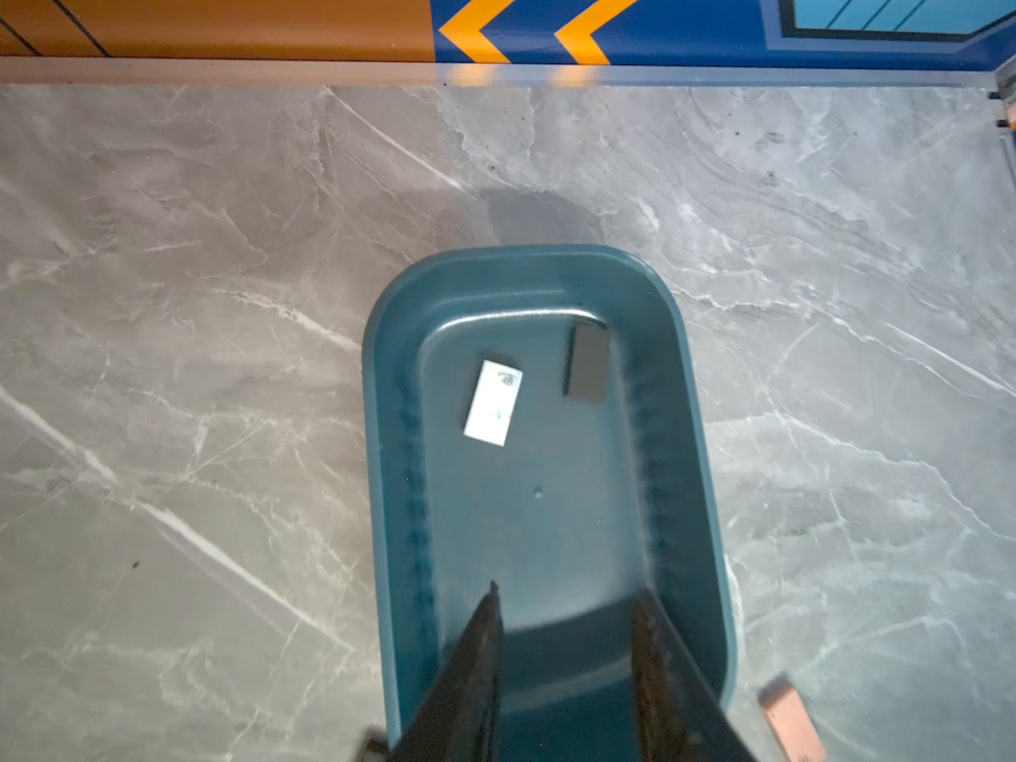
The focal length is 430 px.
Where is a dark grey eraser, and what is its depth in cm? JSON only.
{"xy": [590, 337], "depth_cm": 27.6}
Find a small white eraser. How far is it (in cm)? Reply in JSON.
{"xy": [489, 419], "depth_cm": 25.4}
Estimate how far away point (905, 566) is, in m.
0.32
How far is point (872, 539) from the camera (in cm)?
31.6
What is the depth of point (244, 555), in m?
0.23
